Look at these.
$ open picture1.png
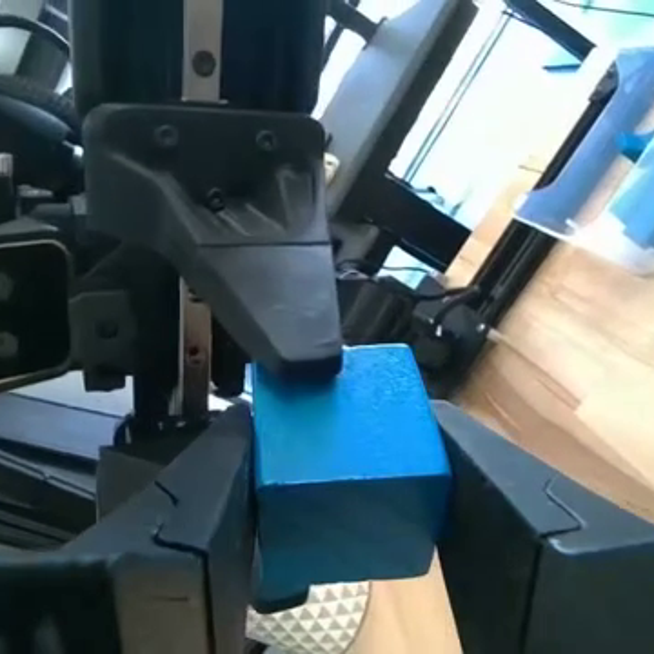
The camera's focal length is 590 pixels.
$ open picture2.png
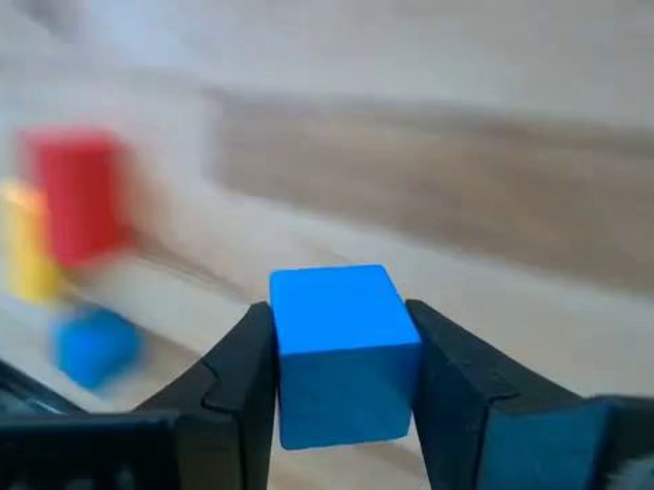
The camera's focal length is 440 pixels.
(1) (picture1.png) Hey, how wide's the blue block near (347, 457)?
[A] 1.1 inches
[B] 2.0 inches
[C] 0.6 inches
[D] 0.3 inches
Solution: A
